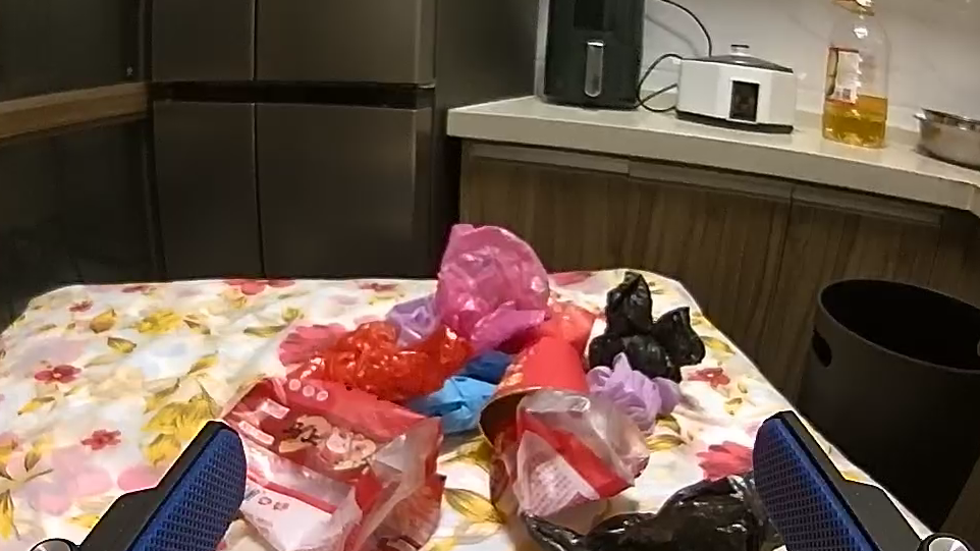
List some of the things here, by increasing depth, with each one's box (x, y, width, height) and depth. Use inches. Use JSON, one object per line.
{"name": "pink plastic bag", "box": [502, 388, 147, 128], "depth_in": 13.2}
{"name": "red plastic bag", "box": [293, 321, 178, 82], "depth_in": 15.9}
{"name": "purple plastic bag", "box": [588, 353, 91, 80], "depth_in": 17.3}
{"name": "pink plastic bag", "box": [435, 224, 114, 129], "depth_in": 19.0}
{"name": "black plastic bag", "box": [587, 272, 119, 109], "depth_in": 19.4}
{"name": "red plastic bag", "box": [507, 300, 95, 54], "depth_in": 20.5}
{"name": "purple plastic bag", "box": [386, 295, 51, 52], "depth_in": 21.3}
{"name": "white rice cooker", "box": [675, 45, 122, 88], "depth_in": 46.1}

